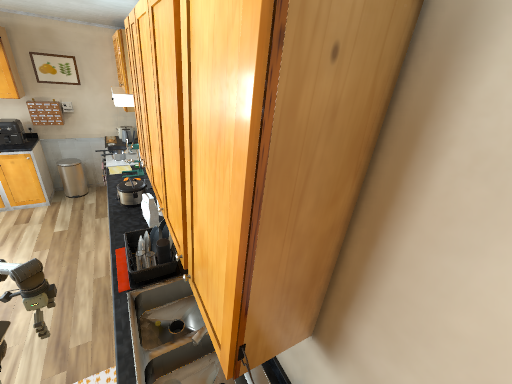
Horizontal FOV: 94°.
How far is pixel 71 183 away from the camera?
3.793m

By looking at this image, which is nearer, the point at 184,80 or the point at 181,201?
the point at 184,80

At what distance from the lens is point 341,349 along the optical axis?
0.733 metres

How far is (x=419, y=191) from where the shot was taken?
476 mm

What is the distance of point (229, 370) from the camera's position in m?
0.682

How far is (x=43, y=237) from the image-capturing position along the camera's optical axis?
3.035m

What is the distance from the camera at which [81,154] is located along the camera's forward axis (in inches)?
156.85

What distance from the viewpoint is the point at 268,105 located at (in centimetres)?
36.6

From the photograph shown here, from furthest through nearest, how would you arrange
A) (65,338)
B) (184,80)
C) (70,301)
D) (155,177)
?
(70,301), (65,338), (155,177), (184,80)

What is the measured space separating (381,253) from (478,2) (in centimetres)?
48.1

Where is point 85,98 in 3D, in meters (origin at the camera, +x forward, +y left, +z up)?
(3.694, 2.620, 1.437)

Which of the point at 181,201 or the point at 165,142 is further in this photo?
the point at 165,142

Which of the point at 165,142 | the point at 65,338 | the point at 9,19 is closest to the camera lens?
the point at 165,142

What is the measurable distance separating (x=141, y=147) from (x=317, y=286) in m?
1.921

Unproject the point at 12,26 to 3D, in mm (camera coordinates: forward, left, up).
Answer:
(3027, 3067, 2084)

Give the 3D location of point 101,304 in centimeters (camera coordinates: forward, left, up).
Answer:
(231.1, 148.5, -108.1)

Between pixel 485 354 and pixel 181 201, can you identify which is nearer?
pixel 485 354

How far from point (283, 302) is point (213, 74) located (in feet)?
1.923

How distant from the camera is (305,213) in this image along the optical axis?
528 mm

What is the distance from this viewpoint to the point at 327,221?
58.5cm

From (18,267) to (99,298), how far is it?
2008mm

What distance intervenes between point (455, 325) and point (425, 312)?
2.03 inches

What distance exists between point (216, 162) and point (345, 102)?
0.951 ft
